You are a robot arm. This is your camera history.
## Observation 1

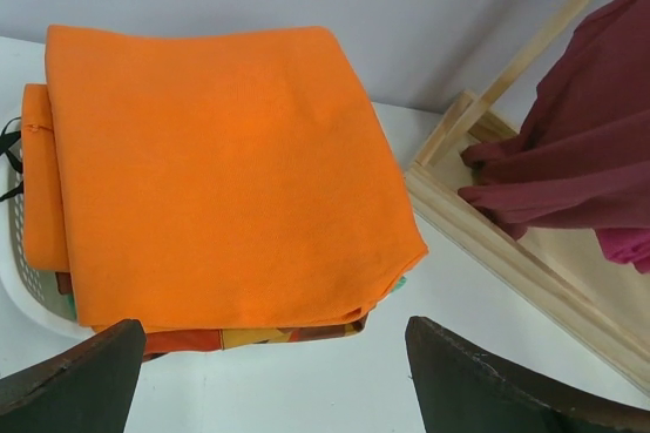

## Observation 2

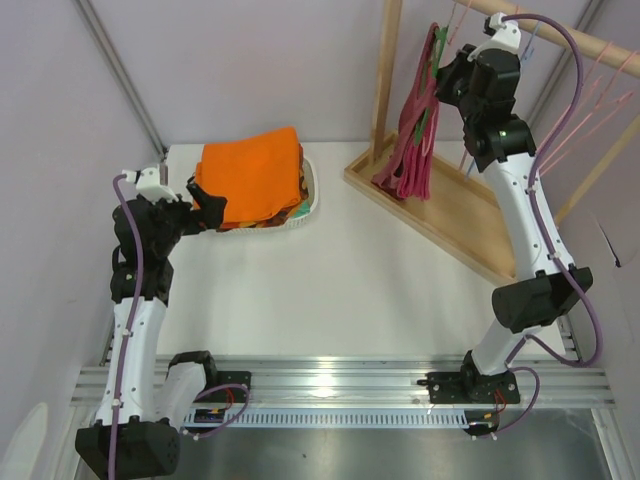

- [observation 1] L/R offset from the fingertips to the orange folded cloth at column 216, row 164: left: 4 centimeters
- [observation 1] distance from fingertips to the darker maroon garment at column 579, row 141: 45 centimeters
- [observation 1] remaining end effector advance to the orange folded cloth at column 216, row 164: 20 centimeters
